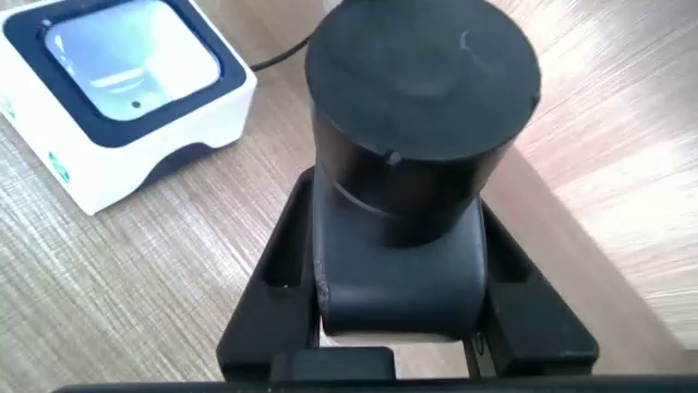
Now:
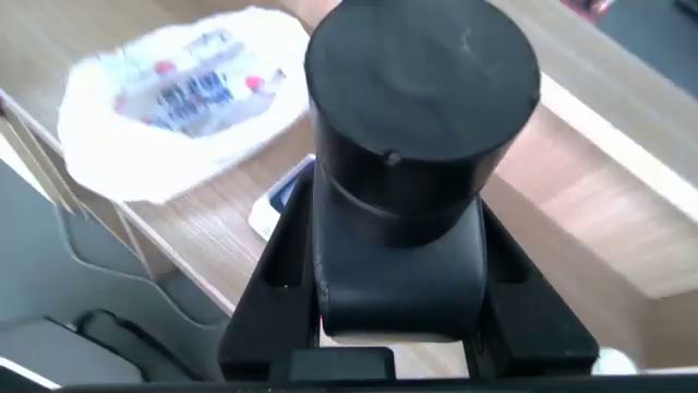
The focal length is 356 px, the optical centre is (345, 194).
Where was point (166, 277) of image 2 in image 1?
hidden
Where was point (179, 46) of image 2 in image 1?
out of view
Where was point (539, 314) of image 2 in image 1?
on the gripper
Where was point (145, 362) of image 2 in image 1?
out of view
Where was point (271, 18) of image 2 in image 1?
out of view
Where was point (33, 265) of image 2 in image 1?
out of view
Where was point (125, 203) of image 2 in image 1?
out of view
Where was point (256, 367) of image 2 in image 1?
on the gripper
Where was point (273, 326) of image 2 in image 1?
on the gripper
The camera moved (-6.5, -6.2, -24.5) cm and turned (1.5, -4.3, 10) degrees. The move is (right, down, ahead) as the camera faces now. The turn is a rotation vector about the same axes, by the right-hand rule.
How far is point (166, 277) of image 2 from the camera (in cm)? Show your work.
In image 1: hidden, so can't triangulate
Depth ≈ 100.4 cm
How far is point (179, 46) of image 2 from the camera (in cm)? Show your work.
In image 1: out of view, so can't triangulate
Depth ≈ 51.2 cm
